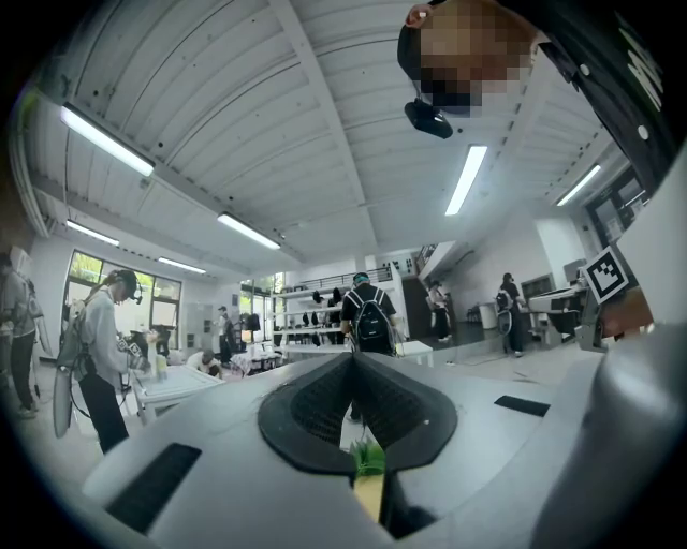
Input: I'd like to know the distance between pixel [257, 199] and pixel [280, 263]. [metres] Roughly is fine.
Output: Approx. 2.4 m
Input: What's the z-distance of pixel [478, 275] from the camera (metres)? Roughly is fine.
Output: Approx. 4.1 m
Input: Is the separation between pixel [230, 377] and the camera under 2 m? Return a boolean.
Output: False
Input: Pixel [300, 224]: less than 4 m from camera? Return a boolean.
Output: True
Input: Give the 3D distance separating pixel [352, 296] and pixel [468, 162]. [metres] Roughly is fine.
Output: Approx. 1.8 m
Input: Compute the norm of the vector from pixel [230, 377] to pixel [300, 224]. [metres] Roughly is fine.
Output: Approx. 3.4 m
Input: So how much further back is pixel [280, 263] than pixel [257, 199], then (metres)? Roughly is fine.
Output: Approx. 2.2 m
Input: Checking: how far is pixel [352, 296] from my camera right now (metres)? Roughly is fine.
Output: Approx. 1.5 m
